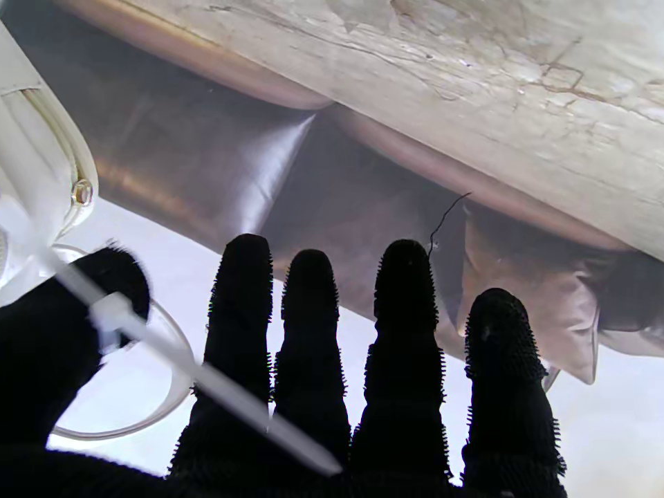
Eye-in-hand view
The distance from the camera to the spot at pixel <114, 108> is 441 mm.
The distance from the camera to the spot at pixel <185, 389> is 452 mm.
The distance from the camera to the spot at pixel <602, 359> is 483 mm.
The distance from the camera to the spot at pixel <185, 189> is 448 mm.
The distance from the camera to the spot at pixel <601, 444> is 491 mm.
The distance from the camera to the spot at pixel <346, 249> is 461 mm.
